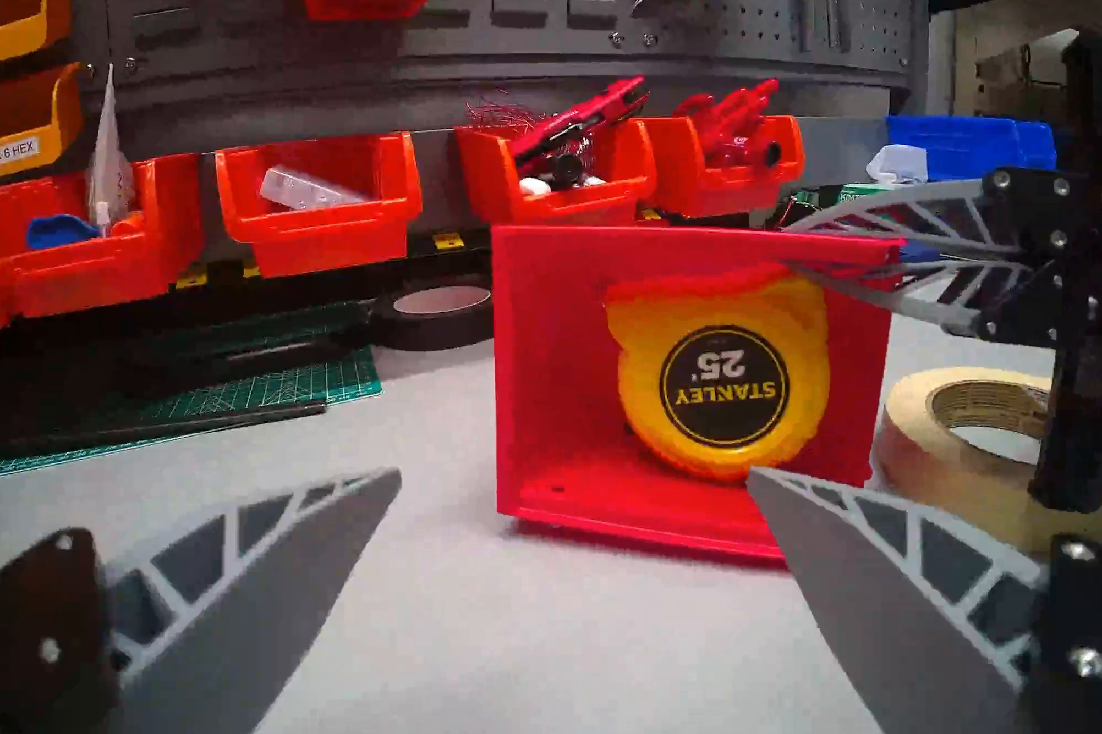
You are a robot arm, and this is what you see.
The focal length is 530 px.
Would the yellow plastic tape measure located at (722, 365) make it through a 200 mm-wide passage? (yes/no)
yes

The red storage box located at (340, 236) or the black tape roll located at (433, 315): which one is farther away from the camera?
black tape roll

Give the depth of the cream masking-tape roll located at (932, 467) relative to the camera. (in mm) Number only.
189

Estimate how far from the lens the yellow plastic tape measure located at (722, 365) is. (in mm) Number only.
189

